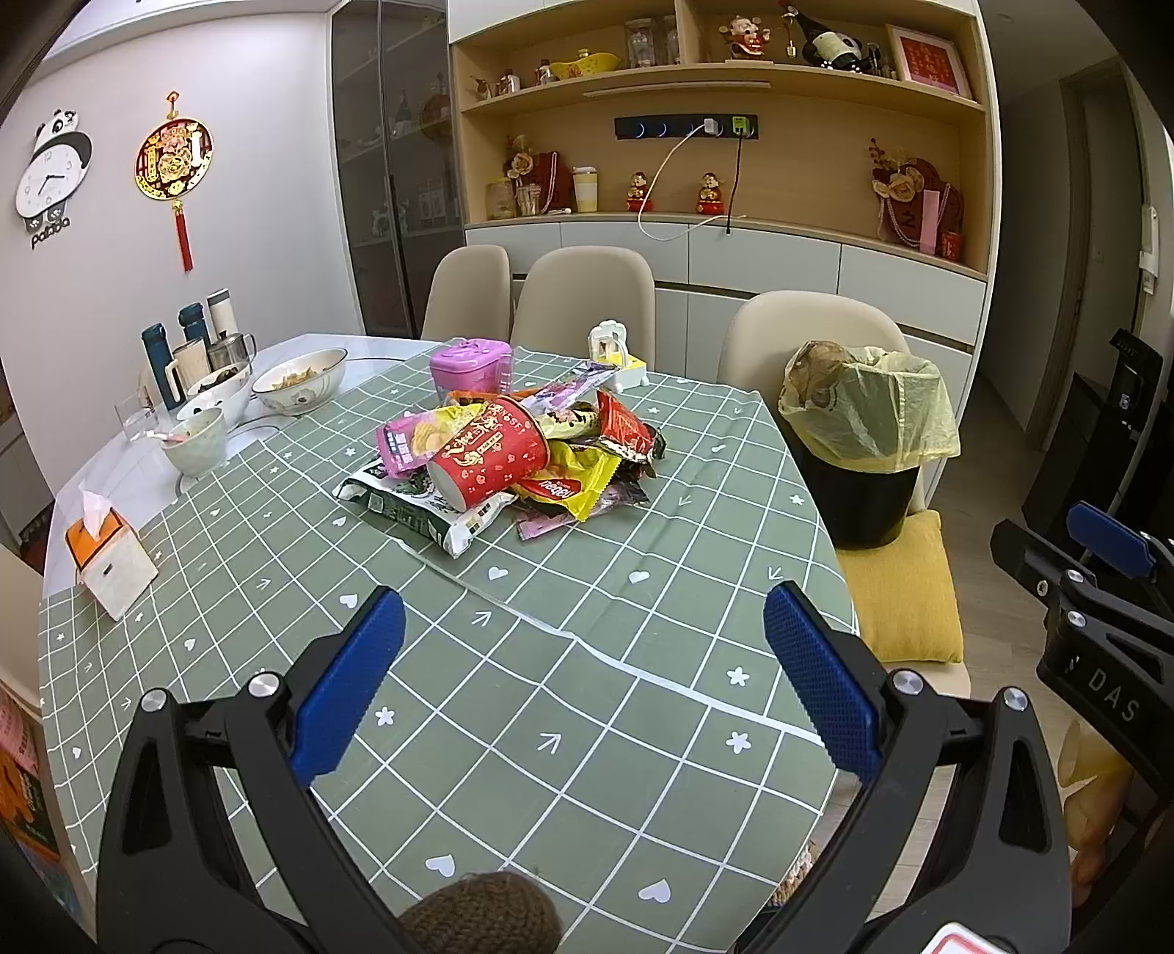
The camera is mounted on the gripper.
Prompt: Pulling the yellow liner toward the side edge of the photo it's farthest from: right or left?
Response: left

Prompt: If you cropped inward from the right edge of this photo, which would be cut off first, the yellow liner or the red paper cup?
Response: the yellow liner

